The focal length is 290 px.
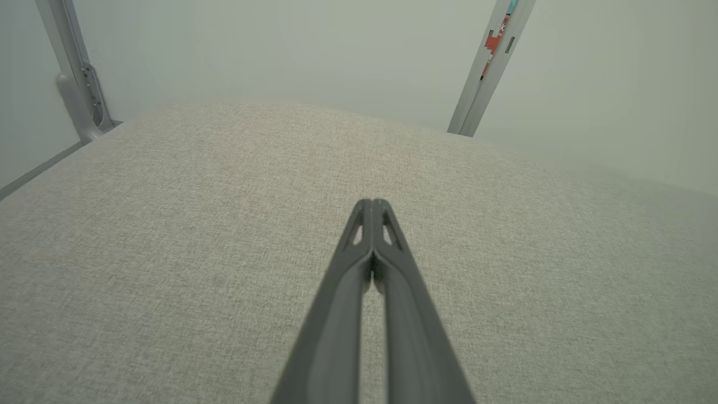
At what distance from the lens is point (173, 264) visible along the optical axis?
0.627ft

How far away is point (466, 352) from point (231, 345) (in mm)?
142

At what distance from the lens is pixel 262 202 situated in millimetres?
246

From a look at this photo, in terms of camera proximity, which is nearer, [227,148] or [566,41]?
[227,148]

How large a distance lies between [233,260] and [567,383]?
9.18 inches

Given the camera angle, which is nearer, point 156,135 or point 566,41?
point 156,135

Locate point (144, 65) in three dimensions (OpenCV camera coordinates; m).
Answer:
(-0.558, -0.355, 0.722)

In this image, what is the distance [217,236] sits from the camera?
21.4 centimetres

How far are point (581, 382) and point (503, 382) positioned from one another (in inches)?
2.22

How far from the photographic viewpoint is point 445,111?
0.730 meters

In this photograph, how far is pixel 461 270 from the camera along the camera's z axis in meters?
0.226

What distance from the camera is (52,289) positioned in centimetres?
16.8

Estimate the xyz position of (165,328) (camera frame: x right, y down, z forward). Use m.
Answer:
(-0.110, 0.072, 0.164)

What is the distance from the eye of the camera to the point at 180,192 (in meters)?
0.242

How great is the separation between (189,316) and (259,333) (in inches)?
1.69

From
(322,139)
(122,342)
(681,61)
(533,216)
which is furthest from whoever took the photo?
(681,61)

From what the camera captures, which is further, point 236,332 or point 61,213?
point 61,213

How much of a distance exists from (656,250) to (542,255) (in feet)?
0.520

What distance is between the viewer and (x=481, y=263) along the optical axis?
23.4cm

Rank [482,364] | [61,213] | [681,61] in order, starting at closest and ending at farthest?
[482,364], [61,213], [681,61]

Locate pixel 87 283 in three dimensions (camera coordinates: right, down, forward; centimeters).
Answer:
(-16.8, 5.1, 17.4)

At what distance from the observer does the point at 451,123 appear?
2.460 ft

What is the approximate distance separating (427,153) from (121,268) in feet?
1.043
